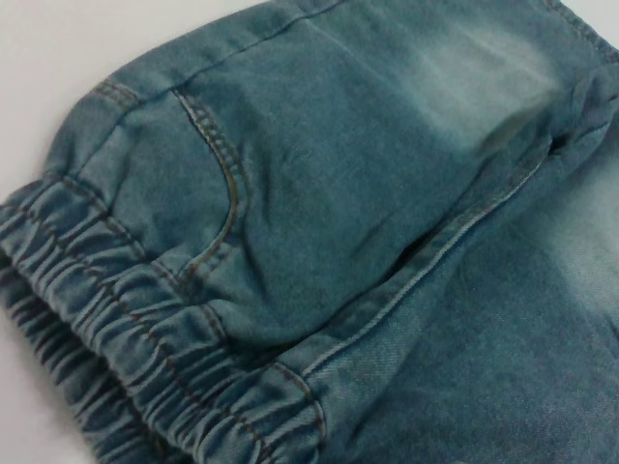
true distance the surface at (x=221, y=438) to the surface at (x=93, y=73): 19.0 cm
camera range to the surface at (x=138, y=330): 21.9 cm
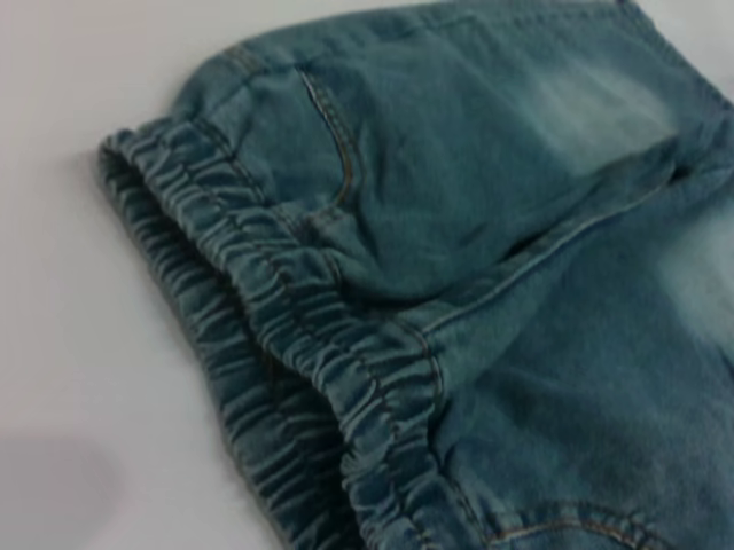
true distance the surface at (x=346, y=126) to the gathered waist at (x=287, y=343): 13.8 cm
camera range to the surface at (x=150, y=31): 33.2 cm
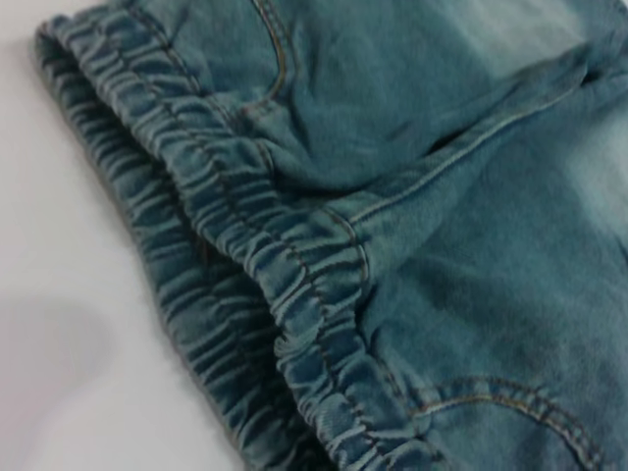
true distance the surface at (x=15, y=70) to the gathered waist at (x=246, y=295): 12.6 cm
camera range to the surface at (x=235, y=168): 23.1 cm
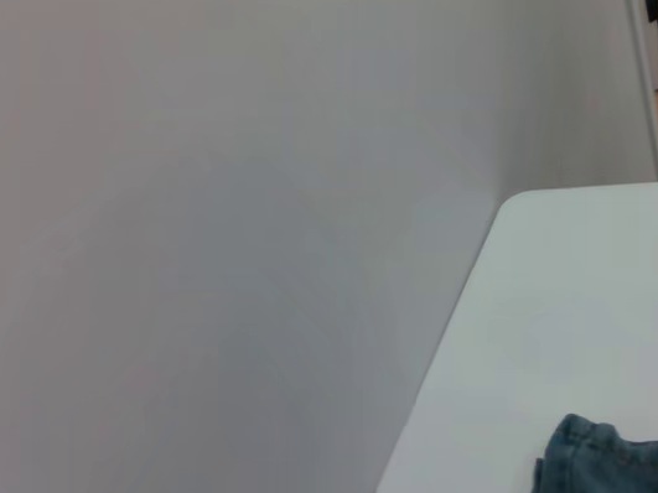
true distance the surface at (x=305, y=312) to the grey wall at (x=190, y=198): 13.3 cm
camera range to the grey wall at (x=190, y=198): 41.6 cm
